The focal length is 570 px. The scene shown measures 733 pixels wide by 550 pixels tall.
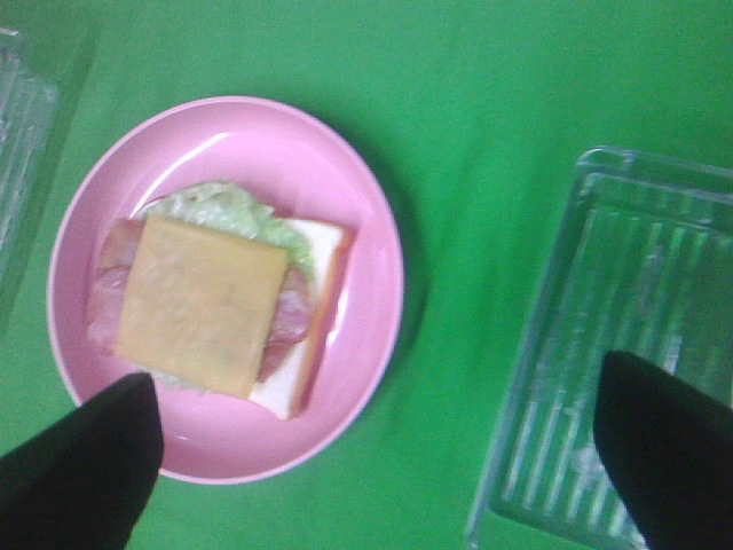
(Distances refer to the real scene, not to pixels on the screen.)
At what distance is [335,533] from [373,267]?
15.3cm

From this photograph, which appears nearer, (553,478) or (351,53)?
(553,478)

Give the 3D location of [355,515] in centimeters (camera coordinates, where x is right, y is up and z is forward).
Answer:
(-0.6, -14.7, 32.7)

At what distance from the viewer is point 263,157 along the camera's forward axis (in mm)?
343

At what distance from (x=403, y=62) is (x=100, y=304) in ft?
0.73

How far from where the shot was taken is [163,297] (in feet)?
1.04

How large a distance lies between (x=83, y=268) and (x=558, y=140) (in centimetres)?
28.4

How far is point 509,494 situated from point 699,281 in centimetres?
14.9

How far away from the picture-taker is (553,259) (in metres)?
0.31

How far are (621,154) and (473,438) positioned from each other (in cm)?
17.3

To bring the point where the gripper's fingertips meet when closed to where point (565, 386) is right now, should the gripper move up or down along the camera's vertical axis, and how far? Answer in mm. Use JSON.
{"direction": "down", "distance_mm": 39}

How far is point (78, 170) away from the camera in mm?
373

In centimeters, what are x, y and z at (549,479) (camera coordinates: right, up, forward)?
(9.6, -11.8, 30.5)

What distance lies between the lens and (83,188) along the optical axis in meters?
0.33

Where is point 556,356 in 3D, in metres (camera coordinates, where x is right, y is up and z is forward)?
(0.101, -0.054, 0.308)

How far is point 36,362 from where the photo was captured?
1.223 feet

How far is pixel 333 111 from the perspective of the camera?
341 mm

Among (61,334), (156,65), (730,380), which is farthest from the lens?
(156,65)

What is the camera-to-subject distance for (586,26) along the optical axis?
1.029ft

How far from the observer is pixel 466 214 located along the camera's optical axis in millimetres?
322

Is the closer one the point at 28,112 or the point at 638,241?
the point at 638,241

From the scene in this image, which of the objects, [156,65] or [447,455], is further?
[156,65]

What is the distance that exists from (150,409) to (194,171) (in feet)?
0.84

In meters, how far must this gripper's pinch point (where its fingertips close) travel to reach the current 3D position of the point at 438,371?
0.21

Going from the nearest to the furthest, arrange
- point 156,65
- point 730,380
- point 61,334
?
point 730,380
point 61,334
point 156,65

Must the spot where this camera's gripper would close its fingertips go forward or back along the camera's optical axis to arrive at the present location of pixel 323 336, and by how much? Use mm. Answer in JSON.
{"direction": "forward", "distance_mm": 203}

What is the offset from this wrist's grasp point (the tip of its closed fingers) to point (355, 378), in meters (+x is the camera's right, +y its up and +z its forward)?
(-0.006, -0.037, 0.197)
